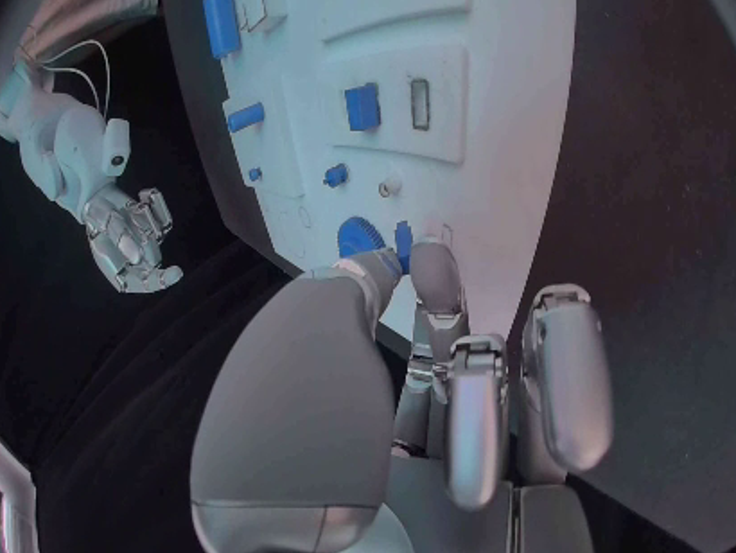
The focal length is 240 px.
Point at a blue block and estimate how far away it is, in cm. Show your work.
Position in the image: (361, 105)
Edges: (360, 86), (366, 129)
Size in pixels = √((366 - 360)² + (129 - 86)²) = 43 px
Real size ≈ 2.2 cm
Depth = focal length · real size / size in pixels = 240 · 2.2 / 43 = 12.3 cm
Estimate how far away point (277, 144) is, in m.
0.22
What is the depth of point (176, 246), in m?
0.81
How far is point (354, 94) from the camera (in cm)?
12.2
